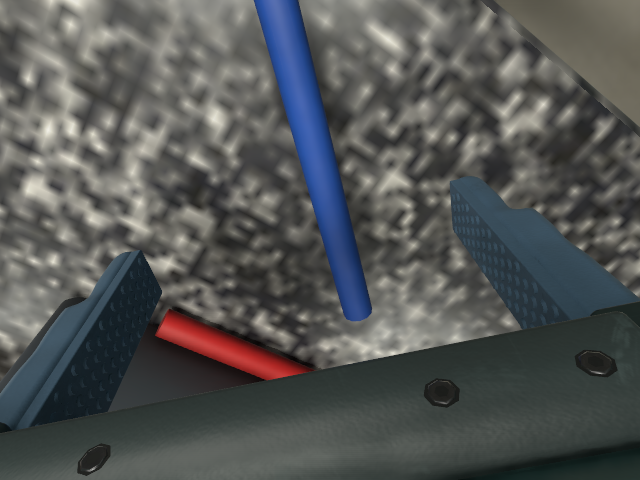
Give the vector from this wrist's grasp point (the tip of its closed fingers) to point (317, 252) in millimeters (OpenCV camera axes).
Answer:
(7, 7, 68)

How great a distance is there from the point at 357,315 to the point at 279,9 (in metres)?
0.146

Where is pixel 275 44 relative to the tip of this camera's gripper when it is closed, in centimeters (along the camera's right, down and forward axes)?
(-0.9, -7.3, 0.5)

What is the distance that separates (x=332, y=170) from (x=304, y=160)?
0.043ft

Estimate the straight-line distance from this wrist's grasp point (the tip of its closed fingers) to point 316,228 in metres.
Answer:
0.061

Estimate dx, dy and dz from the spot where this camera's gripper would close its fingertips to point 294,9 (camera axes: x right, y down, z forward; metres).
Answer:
(-0.001, -0.084, 0.001)

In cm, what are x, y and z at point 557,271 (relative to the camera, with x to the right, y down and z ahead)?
(5.2, 0.7, 9.1)

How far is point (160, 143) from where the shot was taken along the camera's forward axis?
0.188m

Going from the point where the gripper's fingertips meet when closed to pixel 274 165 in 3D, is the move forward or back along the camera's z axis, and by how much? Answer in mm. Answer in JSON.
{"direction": "forward", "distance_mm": 43}

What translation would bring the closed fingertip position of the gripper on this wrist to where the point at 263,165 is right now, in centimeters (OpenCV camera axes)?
(-1.8, -3.4, 4.3)

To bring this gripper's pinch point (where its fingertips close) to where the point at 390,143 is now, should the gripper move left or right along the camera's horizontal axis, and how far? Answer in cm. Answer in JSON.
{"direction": "right", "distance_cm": 4.0}

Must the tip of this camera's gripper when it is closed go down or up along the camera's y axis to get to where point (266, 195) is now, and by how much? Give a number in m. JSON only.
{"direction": "up", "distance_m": 0.021}

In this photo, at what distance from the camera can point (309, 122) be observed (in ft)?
0.562

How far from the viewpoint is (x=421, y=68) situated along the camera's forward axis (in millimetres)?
178

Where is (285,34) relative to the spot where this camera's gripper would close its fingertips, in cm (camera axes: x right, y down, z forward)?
(-0.5, -7.6, 0.2)

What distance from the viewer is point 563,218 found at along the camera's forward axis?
0.218 m

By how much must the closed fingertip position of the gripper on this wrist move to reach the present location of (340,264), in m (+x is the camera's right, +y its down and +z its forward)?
(0.018, 0.012, 0.054)

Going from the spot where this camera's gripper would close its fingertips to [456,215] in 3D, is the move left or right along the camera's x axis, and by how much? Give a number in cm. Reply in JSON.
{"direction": "right", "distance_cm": 5.5}

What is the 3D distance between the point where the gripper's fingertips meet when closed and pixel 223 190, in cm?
6.6
